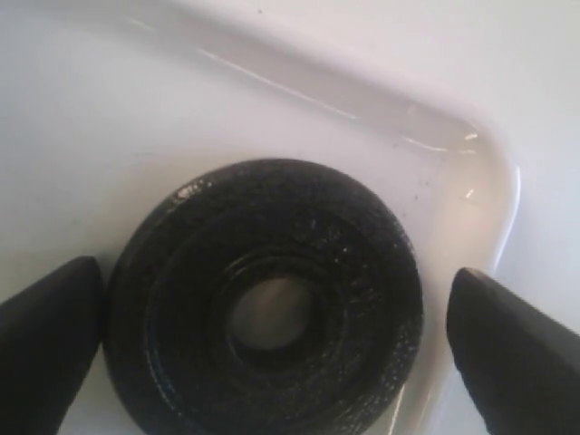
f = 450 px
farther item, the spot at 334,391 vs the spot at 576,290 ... the spot at 576,290
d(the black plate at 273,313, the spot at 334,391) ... 29 millimetres
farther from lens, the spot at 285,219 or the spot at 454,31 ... the spot at 454,31
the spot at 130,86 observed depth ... 123 millimetres
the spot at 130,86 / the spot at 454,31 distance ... 102 millimetres
